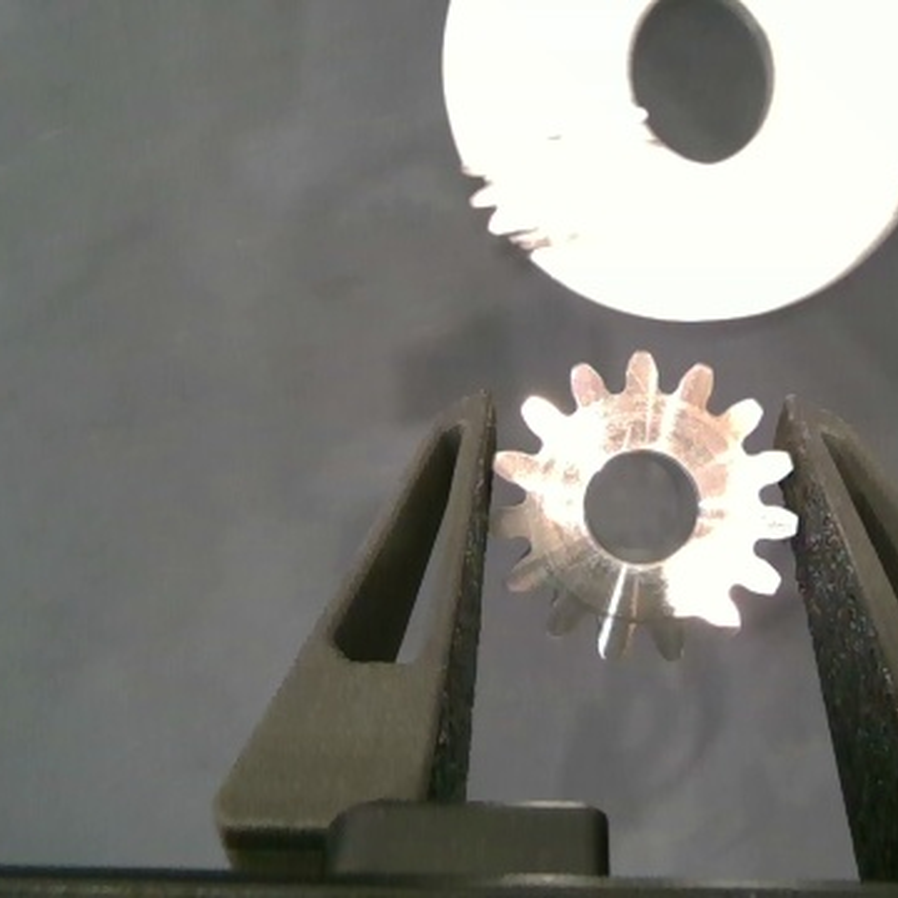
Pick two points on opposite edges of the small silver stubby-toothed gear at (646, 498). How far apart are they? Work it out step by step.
True size ≈ 3.8 cm
Endpoints: (646, 352), (646, 627)
Apparent size = 627 - 352 = 275 px
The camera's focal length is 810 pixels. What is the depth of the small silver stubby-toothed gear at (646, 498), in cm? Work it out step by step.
Depth = focal length * true size / apparent size = 810 * 3.8 / 275 = 11.2 cm
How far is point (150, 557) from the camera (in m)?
0.23
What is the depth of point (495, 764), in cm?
25.7
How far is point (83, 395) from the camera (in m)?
0.23
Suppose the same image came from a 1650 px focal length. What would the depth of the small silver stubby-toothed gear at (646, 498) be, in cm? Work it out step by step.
Depth = focal length * true size / apparent size = 1650 * 3.8 / 275 = 22.8 cm
